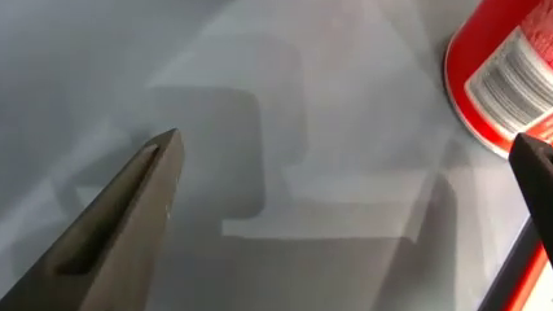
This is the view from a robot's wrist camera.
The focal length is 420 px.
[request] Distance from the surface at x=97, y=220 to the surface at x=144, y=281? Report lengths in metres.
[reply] about 0.018 metres
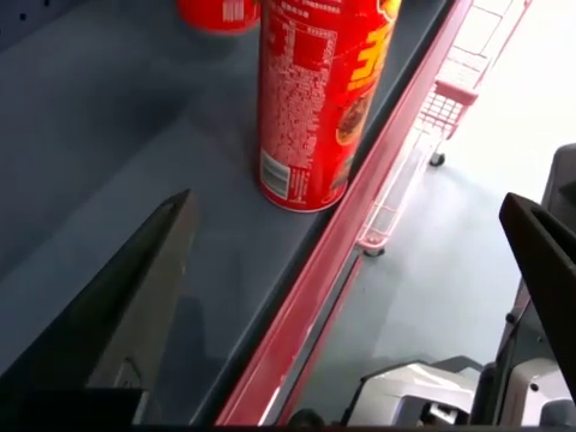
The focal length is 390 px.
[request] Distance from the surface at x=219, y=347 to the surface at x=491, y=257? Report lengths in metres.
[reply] about 1.346 metres
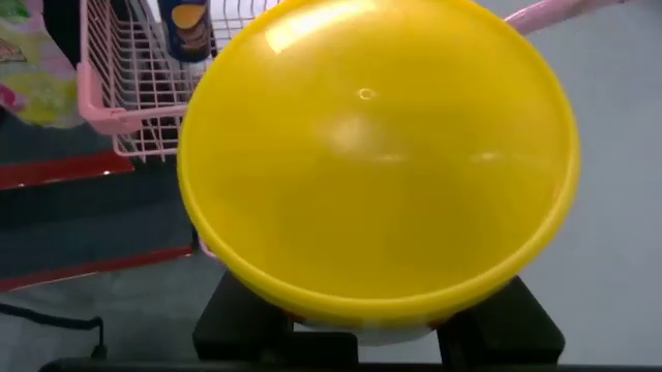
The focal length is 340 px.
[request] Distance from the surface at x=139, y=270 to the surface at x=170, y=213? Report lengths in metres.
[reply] about 0.195 metres
